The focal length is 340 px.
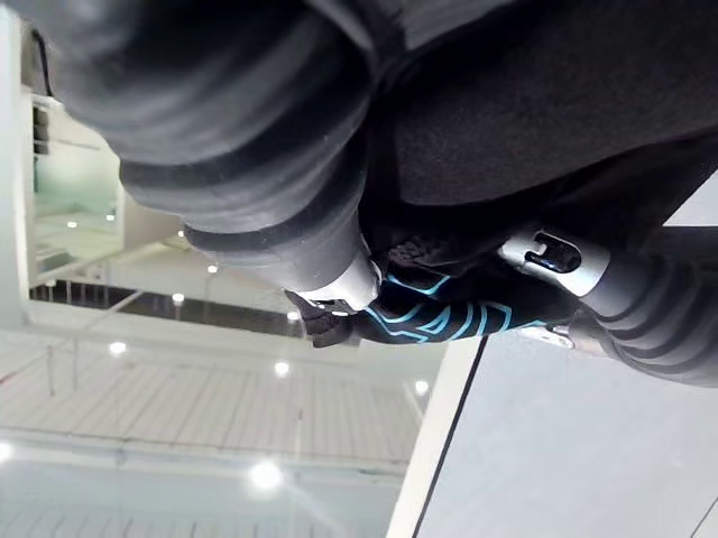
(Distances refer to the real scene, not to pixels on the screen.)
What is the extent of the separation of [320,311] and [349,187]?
7.3 cm

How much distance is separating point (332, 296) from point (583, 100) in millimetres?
69

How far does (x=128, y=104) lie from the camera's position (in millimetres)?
41

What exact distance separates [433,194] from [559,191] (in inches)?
1.73

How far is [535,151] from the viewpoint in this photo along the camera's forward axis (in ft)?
0.242

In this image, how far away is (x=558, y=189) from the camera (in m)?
0.101

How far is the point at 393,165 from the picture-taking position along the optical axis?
3.35 inches

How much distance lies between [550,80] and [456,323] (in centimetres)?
8.6

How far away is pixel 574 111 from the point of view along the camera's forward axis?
6.4 centimetres

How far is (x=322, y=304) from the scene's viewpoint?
0.368ft

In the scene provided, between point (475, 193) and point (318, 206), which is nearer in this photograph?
point (318, 206)

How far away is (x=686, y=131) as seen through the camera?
0.066 metres

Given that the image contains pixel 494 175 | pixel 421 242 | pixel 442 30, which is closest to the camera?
pixel 442 30

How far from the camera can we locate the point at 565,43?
2.24 inches

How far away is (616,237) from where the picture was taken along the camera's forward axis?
4.88 inches

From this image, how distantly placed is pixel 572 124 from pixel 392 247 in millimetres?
56

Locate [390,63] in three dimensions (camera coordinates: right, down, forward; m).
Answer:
(0.008, -0.042, 0.065)

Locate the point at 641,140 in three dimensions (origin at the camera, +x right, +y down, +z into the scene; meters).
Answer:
(0.060, -0.029, 0.069)

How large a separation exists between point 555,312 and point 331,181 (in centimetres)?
11.8

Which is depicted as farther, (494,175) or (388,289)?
(388,289)

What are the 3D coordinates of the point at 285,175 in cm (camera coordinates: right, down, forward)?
(-1.0, -1.6, 5.0)

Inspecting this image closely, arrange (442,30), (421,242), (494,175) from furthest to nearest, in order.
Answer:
(421,242), (494,175), (442,30)

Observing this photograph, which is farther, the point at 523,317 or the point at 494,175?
the point at 523,317
